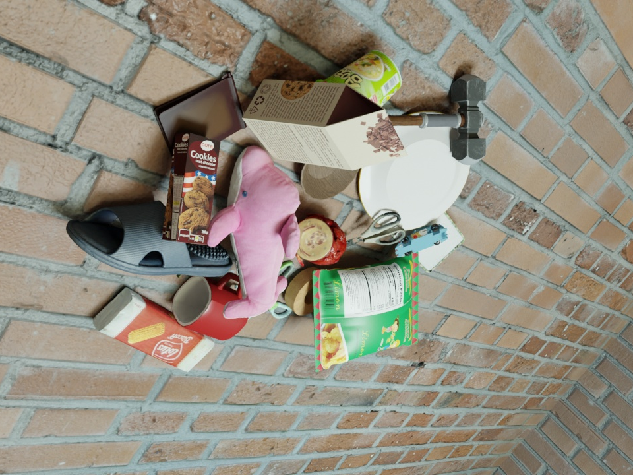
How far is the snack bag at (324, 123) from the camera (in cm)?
81.2
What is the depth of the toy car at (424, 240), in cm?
117.4
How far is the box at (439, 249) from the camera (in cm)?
124.0
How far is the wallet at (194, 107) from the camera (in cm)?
81.9
